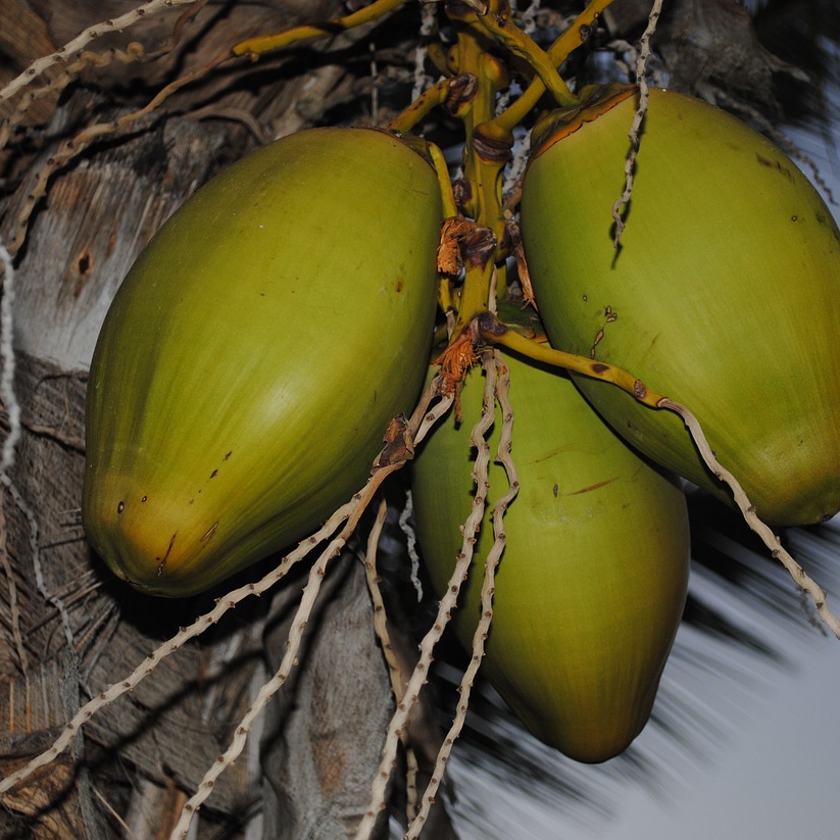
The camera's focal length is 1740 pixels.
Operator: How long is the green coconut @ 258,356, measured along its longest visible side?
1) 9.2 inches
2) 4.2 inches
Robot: 1) 9.2 inches
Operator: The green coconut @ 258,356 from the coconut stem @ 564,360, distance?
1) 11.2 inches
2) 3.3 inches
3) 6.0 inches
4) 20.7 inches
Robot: 3) 6.0 inches
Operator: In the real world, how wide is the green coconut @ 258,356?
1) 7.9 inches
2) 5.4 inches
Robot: 2) 5.4 inches
